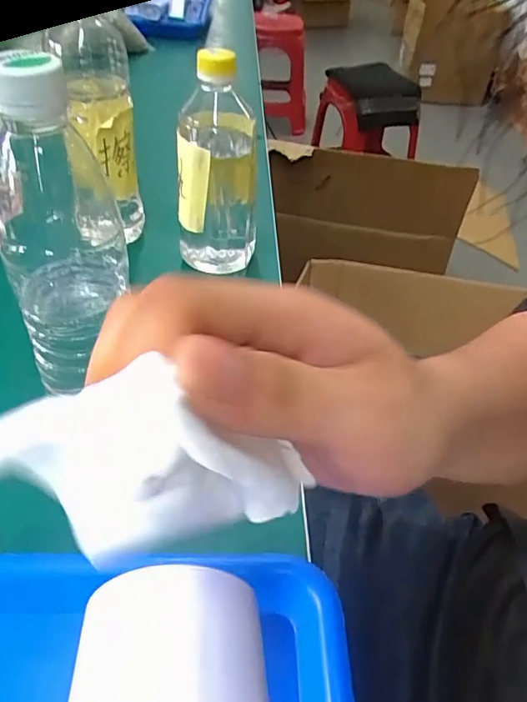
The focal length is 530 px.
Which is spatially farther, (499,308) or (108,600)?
(499,308)

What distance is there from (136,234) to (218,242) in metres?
0.086

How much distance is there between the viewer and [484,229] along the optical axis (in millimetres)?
1191

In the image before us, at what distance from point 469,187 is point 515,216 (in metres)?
0.142

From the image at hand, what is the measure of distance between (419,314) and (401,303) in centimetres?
4.4

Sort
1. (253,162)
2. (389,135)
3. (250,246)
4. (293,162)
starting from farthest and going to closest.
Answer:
(389,135)
(293,162)
(250,246)
(253,162)

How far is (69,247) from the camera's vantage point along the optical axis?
1.003 ft

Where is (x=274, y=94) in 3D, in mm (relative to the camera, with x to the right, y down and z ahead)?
(49, -1124, 2326)

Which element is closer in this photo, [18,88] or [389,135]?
[18,88]

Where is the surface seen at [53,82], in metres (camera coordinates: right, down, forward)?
(-0.086, -0.110, 0.218)

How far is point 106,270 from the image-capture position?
31.4cm

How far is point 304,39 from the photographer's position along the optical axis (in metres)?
1.888

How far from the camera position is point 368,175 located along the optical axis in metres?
1.072

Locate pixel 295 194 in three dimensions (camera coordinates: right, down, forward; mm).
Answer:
(65, -315, 1069)

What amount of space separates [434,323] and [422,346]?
52 millimetres

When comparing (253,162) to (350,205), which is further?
(350,205)

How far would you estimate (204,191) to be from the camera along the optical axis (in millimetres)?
442

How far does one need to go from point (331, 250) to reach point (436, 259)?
268mm

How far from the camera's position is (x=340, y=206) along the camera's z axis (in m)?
1.128

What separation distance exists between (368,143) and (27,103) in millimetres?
1932

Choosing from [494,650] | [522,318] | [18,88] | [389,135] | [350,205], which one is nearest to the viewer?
[18,88]

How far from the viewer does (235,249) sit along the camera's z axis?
1.676ft

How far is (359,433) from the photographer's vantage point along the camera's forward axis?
16.2cm
